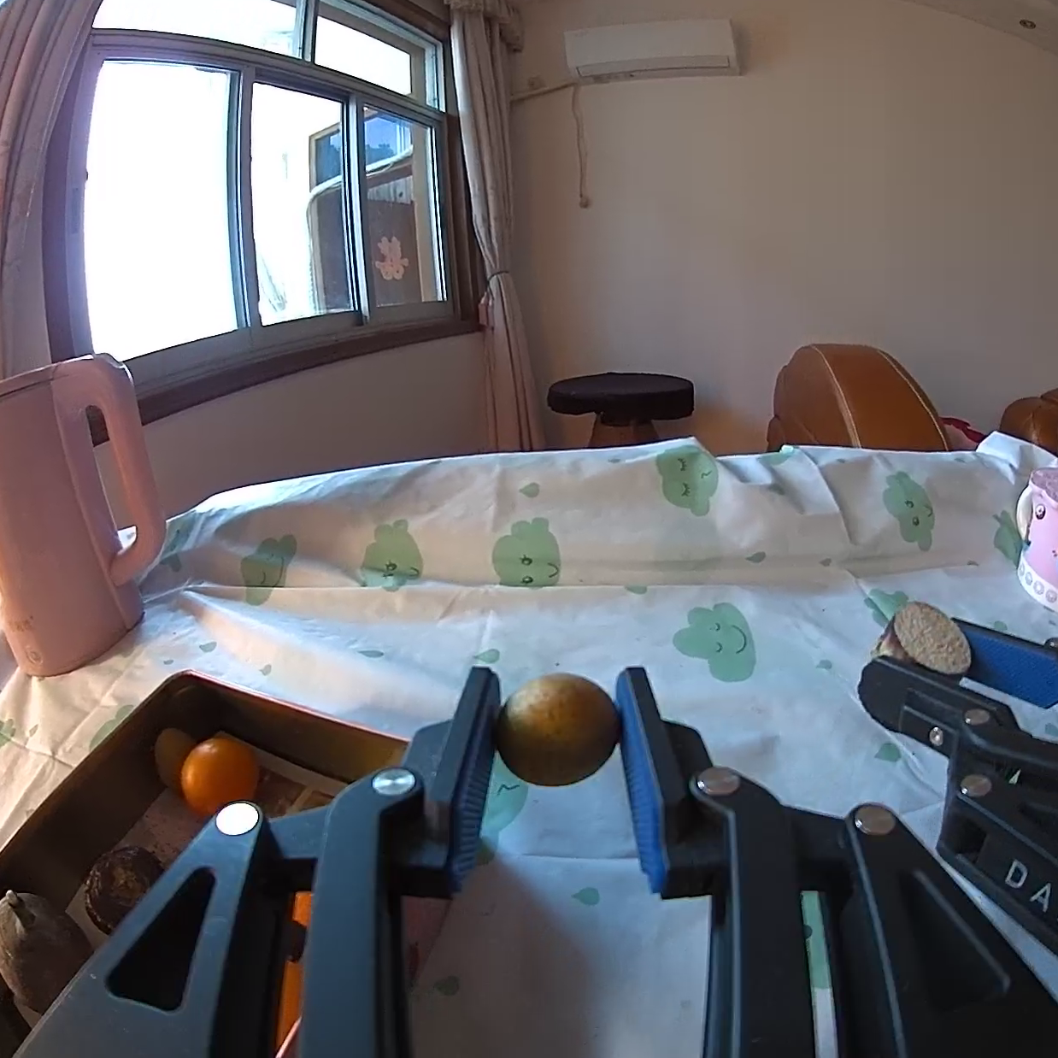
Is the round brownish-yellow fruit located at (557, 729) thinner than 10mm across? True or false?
False.
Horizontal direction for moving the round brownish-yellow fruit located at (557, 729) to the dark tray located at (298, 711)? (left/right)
Left.
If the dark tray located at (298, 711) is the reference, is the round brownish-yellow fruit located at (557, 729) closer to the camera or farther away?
Closer.
